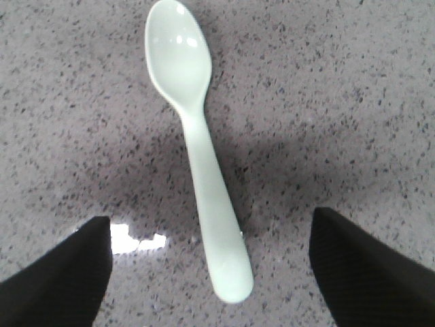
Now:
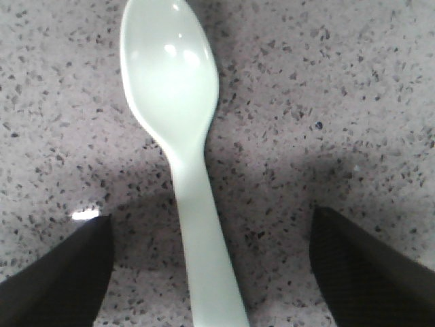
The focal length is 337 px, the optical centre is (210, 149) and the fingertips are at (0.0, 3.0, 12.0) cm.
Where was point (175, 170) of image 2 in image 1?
[185, 125]
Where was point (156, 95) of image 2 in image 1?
[170, 72]
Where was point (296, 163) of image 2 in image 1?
[267, 118]
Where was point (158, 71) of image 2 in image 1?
[171, 54]
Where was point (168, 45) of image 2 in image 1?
[177, 37]
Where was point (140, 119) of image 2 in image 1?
[159, 88]
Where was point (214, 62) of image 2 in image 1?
[208, 47]
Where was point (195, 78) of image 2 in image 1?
[195, 59]
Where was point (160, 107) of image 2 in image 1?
[173, 80]
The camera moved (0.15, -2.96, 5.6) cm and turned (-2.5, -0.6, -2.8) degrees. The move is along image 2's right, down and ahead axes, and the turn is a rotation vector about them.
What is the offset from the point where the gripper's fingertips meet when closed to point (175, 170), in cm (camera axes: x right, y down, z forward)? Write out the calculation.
Match in image 1: (185, 125)
Lens distortion: small
Corrected for the turn = (185, 125) rotated by (2.5, 0.6, 2.8) degrees = (190, 109)
Shift in y = 109 - 170 = -61 px
Pixels from centre = 109 - 149 = -40 px
Depth = (focal length × move down - pixels from centre × move ahead) / shift = (337 × (-2.96) - (-40) × 5.6) / (-61) = (-997.52 - (-224)) / (-61) = -773.52 / (-61) = 12.7 cm
Right of the camera = (x - centre x) × depth / focal length = (175 - 210) × 12.7 / 337 = -1.3 cm
Down from the camera = (y - centre y) × depth / focal length = (170 - 149) × 12.7 / 337 = 0.8 cm
From the fingertips = (right, down, depth) - fingertips = (-1.3, 0.8, 12.7) - (0.0, 3.0, 12.0) = (-1.3, -2.2, 0.7) cm
Is that point where the fingertips would close? maybe
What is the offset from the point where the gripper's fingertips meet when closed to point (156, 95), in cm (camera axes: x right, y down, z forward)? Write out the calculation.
Match in image 1: (170, 72)
Lens distortion: small
Corrected for the turn = (170, 72) rotated by (2.5, 0.6, 2.8) degrees = (177, 55)
Shift in y = 55 - 95 = -40 px
Pixels from centre = 55 - 149 = -94 px
Depth = (focal length × move down - pixels from centre × move ahead) / shift = (337 × (-2.96) - (-94) × 5.6) / (-40) = (-997.52 - (-526.4)) / (-40) = -471.12 / (-40) = 11.8 cm
Right of the camera = (x - centre x) × depth / focal length = (156 - 210) × 11.8 / 337 = -1.9 cm
Down from the camera = (y - centre y) × depth / focal length = (95 - 149) × 11.8 / 337 = -1.9 cm
From the fingertips = (right, down, depth) - fingertips = (-1.9, -1.9, 11.8) - (0.0, 3.0, 12.0) = (-1.9, -4.9, -0.2) cm
Is that point where the fingertips would close? no
